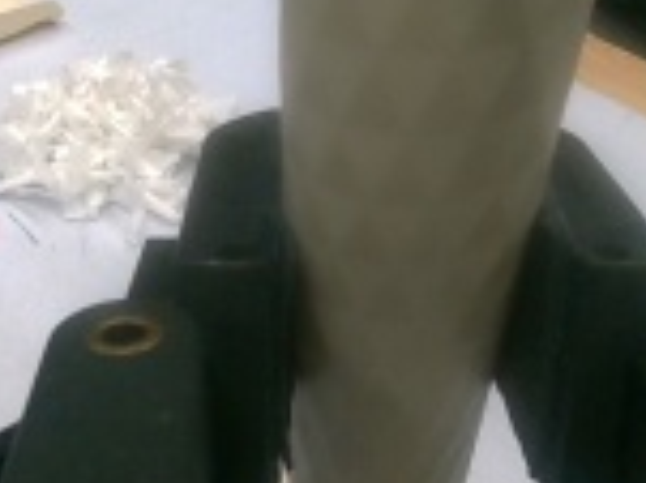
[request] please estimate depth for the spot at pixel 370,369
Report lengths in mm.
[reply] About 91 millimeters.
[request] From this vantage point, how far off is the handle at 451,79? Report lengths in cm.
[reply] About 6.7 centimeters.
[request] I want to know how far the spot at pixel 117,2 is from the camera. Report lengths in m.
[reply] About 0.498 meters.
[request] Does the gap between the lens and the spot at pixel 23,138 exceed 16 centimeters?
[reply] Yes.
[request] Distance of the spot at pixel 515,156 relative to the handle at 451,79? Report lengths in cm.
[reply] About 1.1 centimeters.
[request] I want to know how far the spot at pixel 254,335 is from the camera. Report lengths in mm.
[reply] About 78 millimeters.
